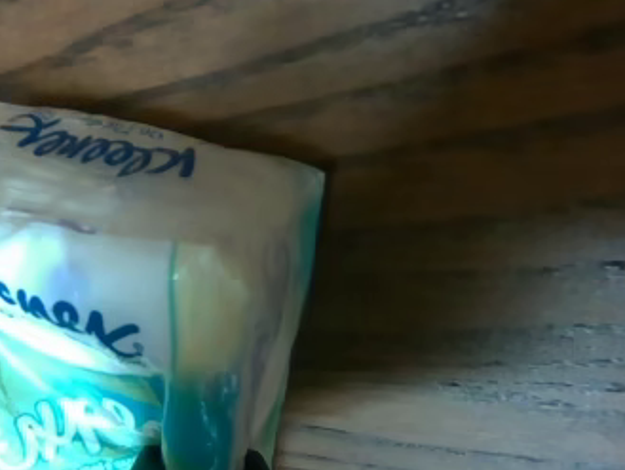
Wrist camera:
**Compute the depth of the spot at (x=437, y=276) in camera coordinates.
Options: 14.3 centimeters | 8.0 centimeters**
8.0 centimeters

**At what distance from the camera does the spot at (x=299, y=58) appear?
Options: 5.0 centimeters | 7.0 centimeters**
7.0 centimeters

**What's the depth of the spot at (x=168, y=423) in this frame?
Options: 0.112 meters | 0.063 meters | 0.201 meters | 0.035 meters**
0.063 meters

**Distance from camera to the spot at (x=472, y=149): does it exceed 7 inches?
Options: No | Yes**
No

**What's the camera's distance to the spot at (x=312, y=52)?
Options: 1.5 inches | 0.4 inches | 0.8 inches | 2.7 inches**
2.7 inches

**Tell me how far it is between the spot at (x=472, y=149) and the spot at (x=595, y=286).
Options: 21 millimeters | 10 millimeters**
21 millimeters

